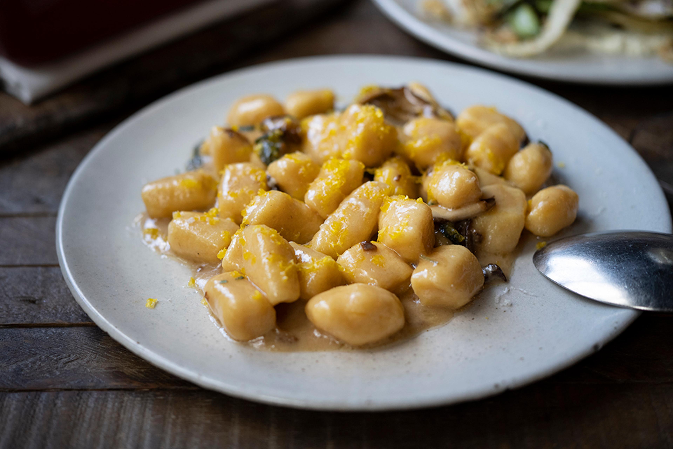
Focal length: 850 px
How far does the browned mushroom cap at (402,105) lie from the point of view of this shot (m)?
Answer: About 0.395 m from the camera.
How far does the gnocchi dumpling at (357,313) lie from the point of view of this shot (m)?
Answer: About 0.292 m from the camera.
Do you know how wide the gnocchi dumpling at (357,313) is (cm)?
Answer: Just about 2.2 cm.
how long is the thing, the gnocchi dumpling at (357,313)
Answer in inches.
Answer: About 1.3 in, I think.
